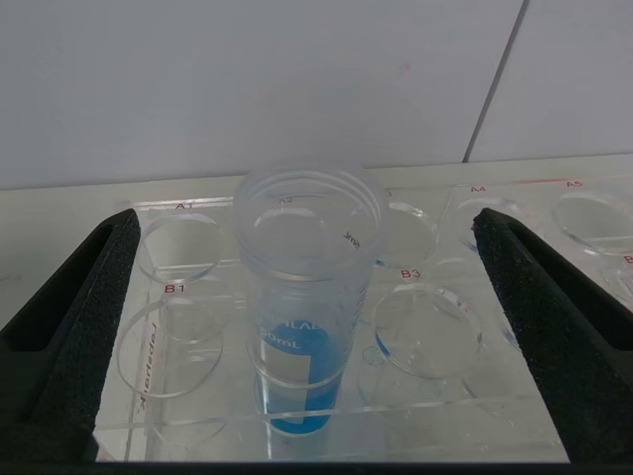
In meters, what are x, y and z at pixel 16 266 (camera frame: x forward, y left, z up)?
(0.224, 0.170, -0.017)

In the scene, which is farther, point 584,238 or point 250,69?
point 584,238

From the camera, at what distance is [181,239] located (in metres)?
0.23

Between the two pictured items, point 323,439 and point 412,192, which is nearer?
point 323,439

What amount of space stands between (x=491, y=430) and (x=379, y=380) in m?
0.05

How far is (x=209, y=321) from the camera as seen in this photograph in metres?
0.20

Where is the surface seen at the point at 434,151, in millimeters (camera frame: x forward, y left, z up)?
(285, -76, 56)

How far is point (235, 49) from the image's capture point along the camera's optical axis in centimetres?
21.4

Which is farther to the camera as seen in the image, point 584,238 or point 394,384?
point 584,238

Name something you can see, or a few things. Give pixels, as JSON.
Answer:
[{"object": "blue-pigment test tube", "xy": [302, 311]}]

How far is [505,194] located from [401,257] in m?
0.10

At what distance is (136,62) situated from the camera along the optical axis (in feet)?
0.69

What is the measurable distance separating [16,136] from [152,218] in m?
0.09

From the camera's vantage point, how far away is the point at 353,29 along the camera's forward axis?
0.711 feet

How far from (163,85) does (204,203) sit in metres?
0.07

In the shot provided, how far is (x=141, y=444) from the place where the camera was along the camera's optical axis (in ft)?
0.56

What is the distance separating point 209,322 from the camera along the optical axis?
0.20 metres

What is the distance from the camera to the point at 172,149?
254 mm
